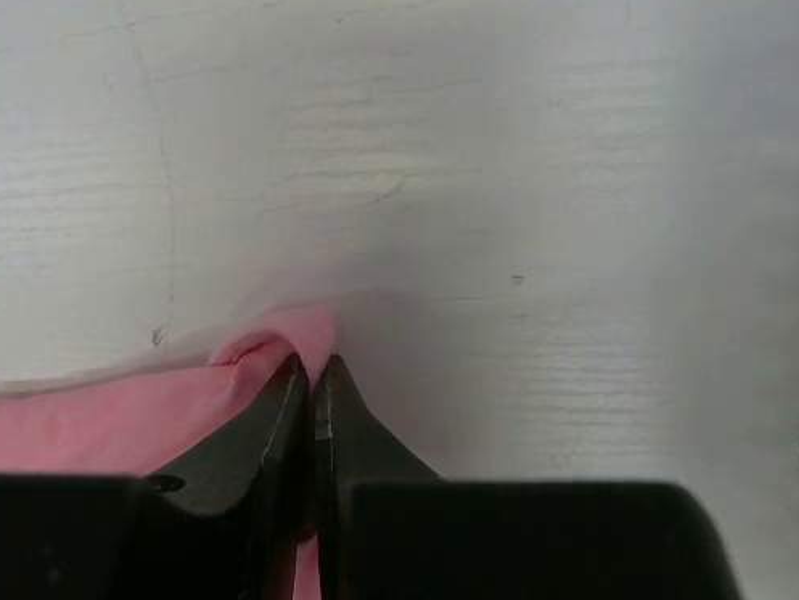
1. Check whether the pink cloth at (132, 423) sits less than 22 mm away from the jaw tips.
nope
